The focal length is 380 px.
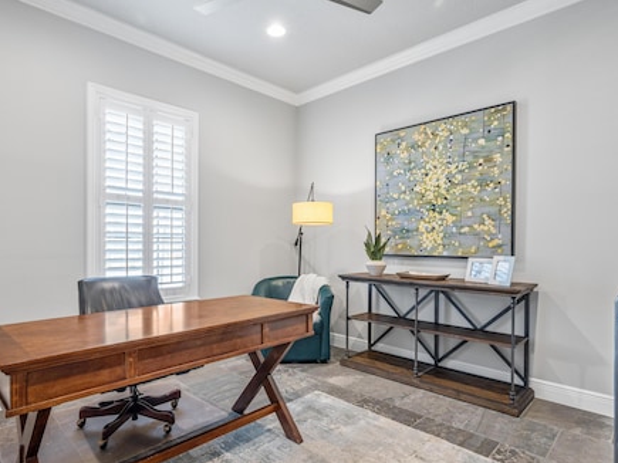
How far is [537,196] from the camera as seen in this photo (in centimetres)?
313

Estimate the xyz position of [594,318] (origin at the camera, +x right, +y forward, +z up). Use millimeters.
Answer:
(2029, 2862, -633)

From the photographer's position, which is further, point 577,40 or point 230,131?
point 230,131

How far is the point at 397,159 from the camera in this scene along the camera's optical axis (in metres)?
3.92

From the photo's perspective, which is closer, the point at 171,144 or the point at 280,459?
the point at 280,459

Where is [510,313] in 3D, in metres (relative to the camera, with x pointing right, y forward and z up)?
(1.63, 3.22, -0.67)

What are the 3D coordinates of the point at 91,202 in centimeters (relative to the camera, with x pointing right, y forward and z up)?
(-181, 306, 24)

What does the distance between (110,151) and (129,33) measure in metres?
1.07

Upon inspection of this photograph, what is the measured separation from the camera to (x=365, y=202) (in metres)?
4.22

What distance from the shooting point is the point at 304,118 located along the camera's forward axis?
4909 mm

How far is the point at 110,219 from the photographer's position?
3.19m

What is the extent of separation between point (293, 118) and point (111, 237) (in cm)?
275

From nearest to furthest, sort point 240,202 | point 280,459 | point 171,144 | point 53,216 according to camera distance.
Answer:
point 280,459
point 53,216
point 171,144
point 240,202

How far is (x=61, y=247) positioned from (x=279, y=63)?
9.04 ft

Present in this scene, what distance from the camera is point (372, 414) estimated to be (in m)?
2.70

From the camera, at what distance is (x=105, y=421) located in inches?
96.4

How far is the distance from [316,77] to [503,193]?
2.41m

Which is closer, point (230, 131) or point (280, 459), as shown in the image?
point (280, 459)

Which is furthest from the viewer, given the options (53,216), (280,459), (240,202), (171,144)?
(240,202)

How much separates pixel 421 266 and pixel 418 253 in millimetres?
130

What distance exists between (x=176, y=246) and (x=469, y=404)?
2.86m

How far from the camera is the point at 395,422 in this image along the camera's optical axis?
2.58 metres

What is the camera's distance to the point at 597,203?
2877 millimetres
